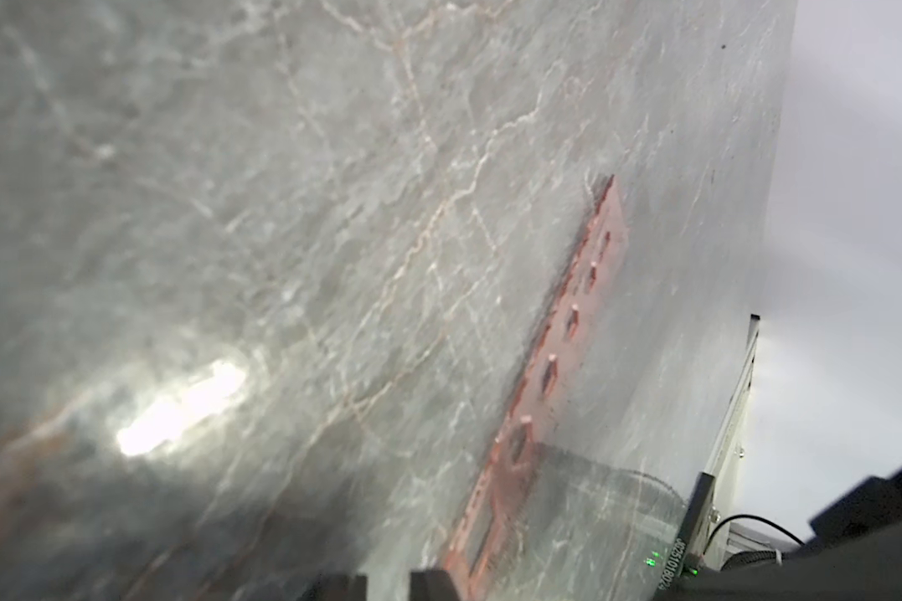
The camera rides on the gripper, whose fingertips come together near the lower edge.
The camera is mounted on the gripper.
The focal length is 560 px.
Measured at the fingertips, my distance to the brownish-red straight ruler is 0.072 m.
